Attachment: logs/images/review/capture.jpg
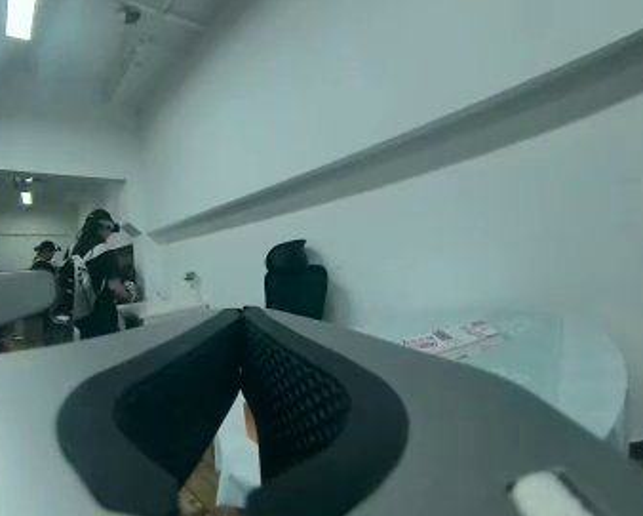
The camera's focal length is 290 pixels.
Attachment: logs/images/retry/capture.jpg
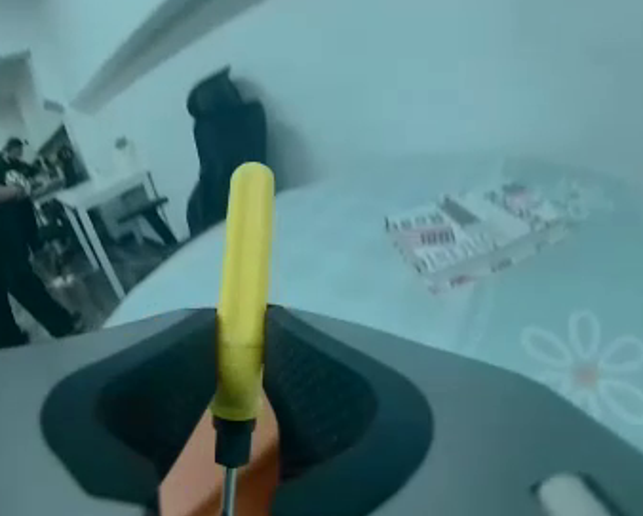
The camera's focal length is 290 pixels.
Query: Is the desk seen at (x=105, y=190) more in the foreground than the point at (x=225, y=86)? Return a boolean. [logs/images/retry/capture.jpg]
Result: False
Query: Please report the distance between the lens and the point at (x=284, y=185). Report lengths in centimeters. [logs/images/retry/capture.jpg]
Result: 114
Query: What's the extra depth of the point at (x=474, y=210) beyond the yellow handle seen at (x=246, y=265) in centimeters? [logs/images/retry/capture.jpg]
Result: 35
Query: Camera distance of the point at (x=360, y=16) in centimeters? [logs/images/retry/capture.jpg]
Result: 62
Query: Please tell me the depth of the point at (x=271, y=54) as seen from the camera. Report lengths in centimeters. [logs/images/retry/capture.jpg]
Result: 80
